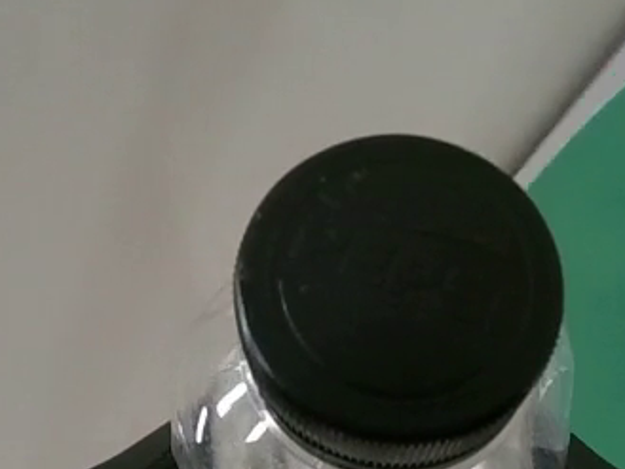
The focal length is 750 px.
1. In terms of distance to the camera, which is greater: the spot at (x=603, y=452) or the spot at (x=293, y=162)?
the spot at (x=293, y=162)
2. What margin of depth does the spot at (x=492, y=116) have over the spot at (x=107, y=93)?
124 millimetres
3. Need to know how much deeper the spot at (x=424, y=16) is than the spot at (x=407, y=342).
493 millimetres
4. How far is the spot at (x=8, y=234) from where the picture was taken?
616 millimetres
